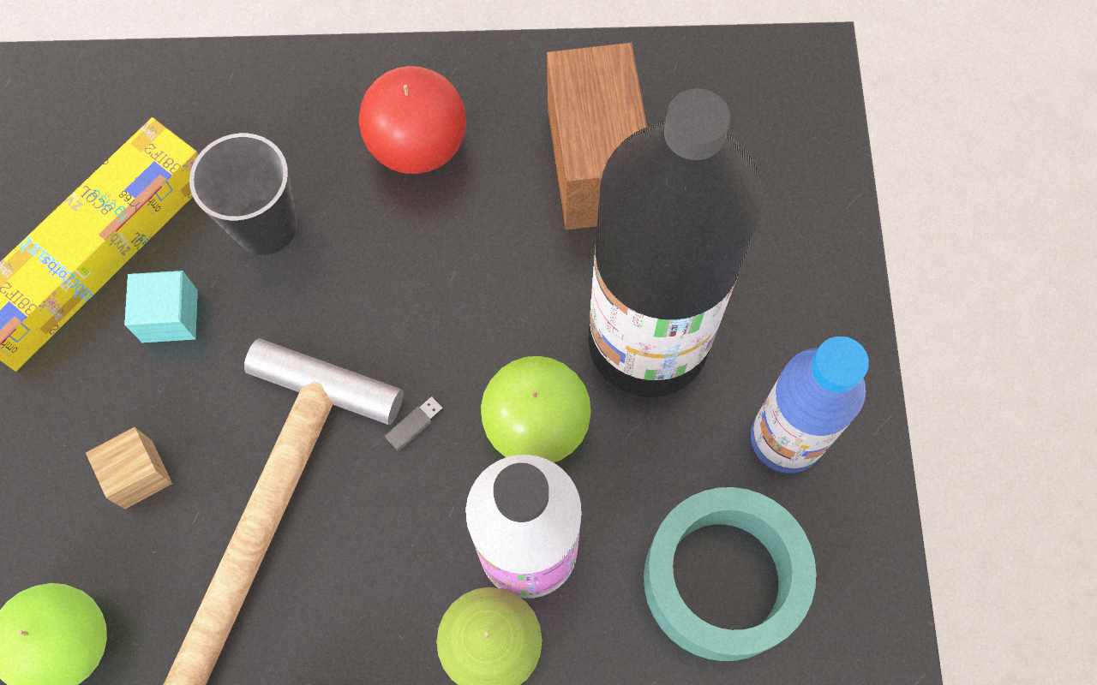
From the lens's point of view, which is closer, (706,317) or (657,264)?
(657,264)

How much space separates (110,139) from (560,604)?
1.636 feet

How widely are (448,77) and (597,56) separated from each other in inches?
5.68

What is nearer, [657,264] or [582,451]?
[657,264]

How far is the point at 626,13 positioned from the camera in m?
1.953

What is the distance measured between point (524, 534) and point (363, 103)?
1.210ft

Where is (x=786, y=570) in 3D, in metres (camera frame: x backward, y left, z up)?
(-0.755, -0.155, -0.149)

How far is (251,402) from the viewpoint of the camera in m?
0.827

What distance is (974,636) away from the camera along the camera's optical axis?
160.2 cm

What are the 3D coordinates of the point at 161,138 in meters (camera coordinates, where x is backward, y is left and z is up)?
(-0.852, 0.285, 0.151)

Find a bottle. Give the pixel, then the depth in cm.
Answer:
[525, 524], 63.5 cm

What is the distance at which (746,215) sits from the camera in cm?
60.5

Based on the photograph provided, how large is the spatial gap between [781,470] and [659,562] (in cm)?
12.3

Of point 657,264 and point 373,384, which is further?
point 373,384

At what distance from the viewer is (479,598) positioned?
2.386 ft

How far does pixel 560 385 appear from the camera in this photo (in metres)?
0.761

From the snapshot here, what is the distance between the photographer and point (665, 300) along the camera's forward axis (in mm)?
652

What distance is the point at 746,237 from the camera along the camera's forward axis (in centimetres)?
61.1
